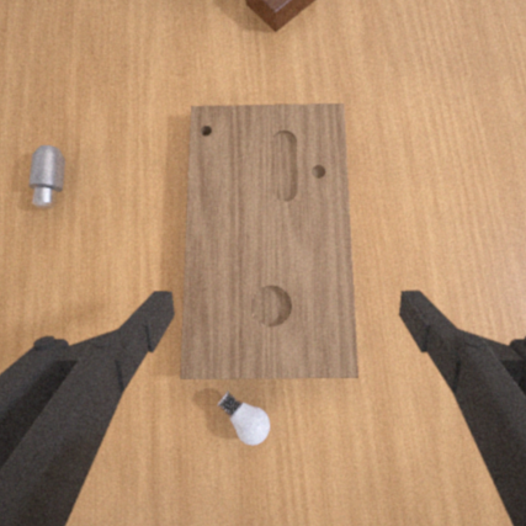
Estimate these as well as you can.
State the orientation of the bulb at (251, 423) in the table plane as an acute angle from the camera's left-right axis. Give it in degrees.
40
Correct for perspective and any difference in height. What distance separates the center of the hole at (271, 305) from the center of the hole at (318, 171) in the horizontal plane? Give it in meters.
0.10
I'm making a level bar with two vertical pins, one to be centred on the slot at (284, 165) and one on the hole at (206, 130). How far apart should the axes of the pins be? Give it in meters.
0.06
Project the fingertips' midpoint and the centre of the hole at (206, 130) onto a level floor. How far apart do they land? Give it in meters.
0.13
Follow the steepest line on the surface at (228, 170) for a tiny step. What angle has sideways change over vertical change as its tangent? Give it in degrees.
90
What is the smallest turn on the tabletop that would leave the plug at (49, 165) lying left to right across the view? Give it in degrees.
89
